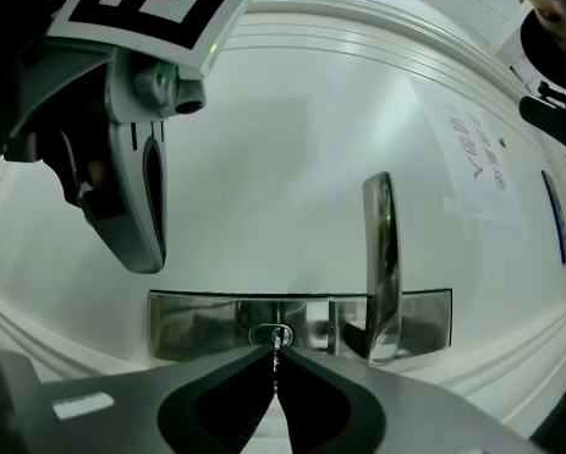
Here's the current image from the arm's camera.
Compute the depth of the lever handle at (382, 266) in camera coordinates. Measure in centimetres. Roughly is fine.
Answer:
11 centimetres
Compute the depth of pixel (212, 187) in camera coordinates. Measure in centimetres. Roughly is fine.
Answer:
19 centimetres
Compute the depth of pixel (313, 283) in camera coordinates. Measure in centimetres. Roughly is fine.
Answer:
17 centimetres
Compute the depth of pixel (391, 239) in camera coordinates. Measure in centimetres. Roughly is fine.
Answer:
11 centimetres
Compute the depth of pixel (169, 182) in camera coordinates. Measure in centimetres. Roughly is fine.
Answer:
20 centimetres
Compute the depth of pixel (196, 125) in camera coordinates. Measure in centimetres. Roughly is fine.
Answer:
22 centimetres
